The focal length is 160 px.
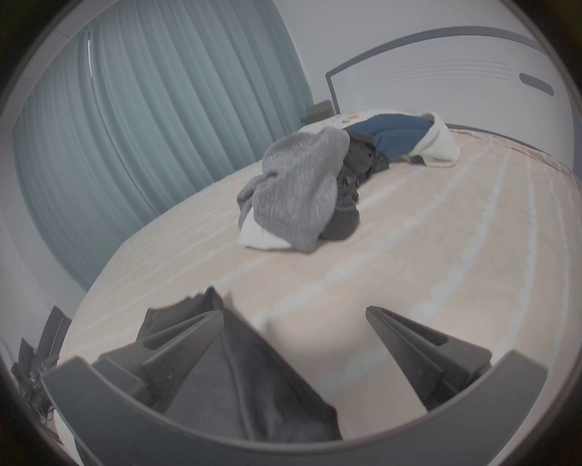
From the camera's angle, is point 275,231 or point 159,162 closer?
point 275,231

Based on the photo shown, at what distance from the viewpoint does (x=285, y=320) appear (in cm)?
12.8

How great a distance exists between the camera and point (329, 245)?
18.1cm

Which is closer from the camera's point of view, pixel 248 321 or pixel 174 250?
pixel 248 321

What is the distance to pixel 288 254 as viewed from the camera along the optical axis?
19.1 cm

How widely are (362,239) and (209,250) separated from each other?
248 mm

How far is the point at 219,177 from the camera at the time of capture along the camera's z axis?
3.892 ft

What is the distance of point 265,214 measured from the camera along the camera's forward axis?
0.17 m

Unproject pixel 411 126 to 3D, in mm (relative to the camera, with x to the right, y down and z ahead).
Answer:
(234, -207, 221)

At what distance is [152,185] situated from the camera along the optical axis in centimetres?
98.4

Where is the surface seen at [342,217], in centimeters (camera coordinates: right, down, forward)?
(5.8, -1.8, 17.0)

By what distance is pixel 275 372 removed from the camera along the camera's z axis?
8.7 centimetres

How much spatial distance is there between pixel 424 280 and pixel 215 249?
0.29 metres

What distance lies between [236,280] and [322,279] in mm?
105

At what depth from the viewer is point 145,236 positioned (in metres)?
0.61

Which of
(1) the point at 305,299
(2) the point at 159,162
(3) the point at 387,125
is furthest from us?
(2) the point at 159,162

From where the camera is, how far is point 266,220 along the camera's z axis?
6.70 inches

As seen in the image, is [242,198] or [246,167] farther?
[246,167]

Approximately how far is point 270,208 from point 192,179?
4.192 feet

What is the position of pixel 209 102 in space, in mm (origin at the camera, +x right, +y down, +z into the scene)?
(-611, -975, 885)

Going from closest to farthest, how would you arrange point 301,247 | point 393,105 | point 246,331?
point 246,331 < point 301,247 < point 393,105

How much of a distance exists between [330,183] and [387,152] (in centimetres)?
21.8

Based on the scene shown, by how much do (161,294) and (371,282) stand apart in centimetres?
30.9
